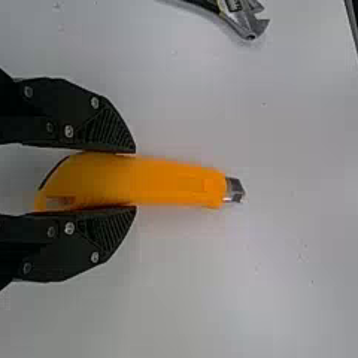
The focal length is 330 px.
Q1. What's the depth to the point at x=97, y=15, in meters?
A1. Around 0.227 meters

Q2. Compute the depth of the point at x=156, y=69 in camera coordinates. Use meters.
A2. Around 0.245 meters

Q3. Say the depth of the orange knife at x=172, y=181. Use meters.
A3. Around 0.215 meters

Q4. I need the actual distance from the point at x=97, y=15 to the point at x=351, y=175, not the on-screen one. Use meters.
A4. Around 0.313 meters

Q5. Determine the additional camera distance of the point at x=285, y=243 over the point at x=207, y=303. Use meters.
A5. Around 0.052 meters

